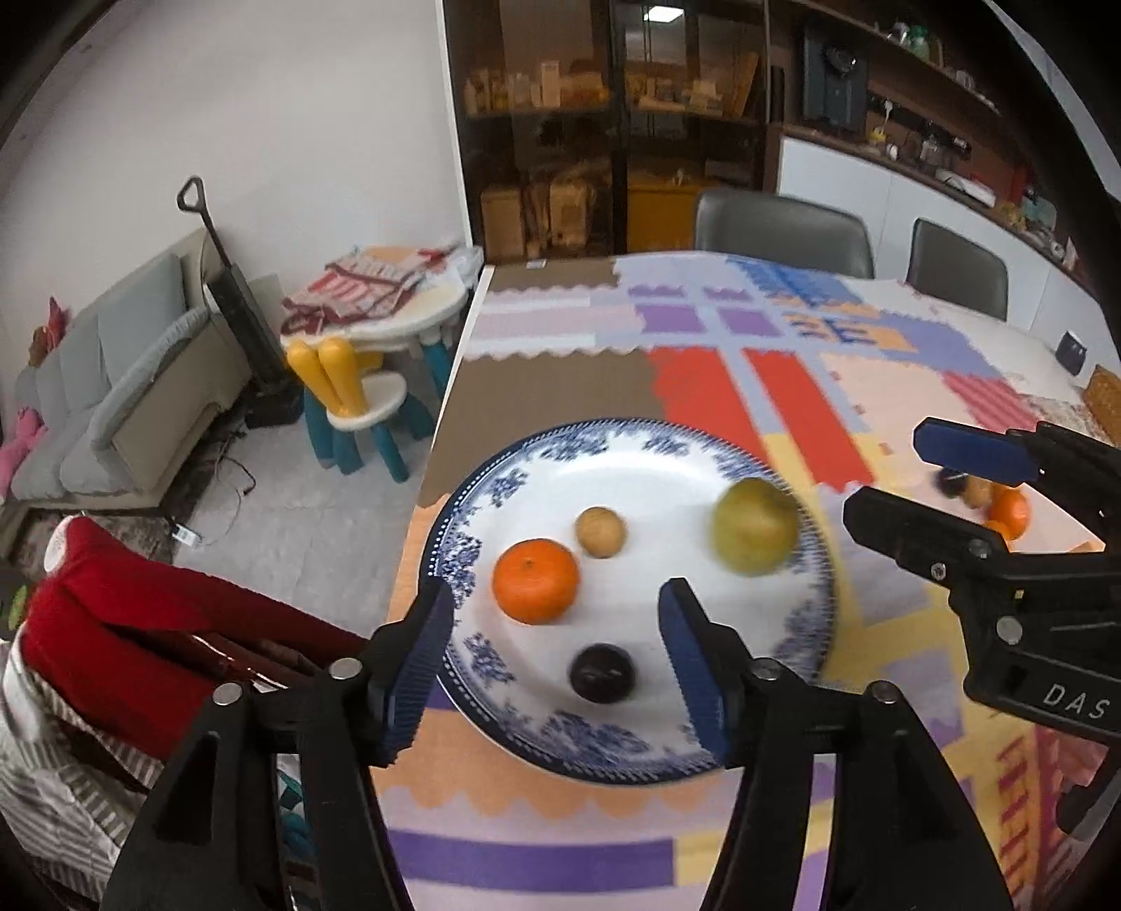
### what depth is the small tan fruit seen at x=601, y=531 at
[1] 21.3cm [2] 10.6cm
[1]

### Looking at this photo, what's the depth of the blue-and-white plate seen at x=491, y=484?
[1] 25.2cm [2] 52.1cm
[1]

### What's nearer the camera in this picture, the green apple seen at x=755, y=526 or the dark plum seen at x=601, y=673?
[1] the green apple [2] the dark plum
[2]

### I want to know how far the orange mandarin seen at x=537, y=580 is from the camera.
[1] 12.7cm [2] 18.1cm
[2]

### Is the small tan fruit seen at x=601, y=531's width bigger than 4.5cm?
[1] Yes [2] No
[2]

